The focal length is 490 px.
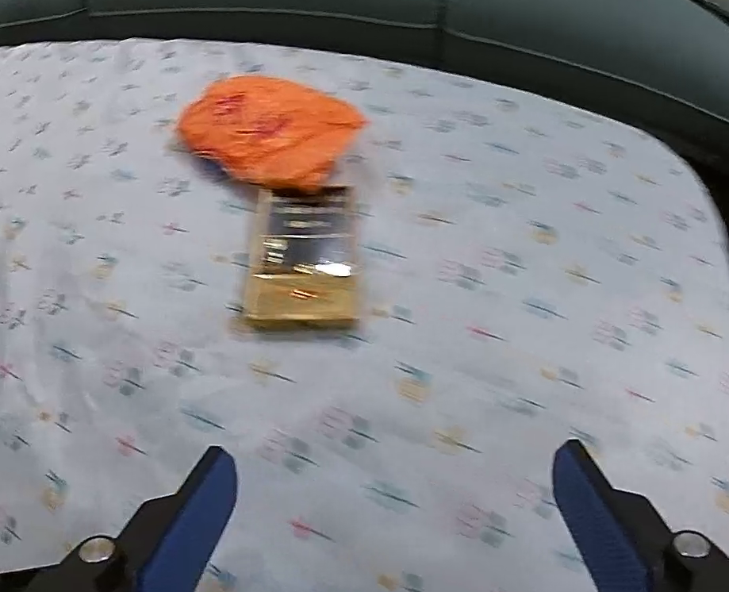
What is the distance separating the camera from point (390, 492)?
21.3cm

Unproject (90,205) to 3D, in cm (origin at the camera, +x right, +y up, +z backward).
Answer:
(-19.2, 6.5, -29.9)

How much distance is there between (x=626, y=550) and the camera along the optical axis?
71mm

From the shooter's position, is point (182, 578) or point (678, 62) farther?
point (678, 62)

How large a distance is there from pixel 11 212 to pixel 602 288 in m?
0.420

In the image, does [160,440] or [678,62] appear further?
[678,62]

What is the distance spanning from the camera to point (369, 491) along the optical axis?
0.213m

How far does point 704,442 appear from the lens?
0.739 feet

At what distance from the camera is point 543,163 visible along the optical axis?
33.8 cm

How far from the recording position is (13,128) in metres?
0.349

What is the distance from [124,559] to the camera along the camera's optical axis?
2.75 inches

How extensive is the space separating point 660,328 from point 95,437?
332mm

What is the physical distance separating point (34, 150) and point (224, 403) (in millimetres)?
292

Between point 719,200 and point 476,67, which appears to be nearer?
point 476,67

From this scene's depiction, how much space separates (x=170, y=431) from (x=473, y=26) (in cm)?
73.2

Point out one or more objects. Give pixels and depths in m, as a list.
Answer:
- flat gold-and-black box (307,256): 0.268 m
- crumpled orange wrapper (271,128): 0.309 m

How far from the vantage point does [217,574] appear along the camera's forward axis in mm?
188

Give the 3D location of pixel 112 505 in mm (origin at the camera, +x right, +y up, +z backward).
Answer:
(-125, -100, -200)
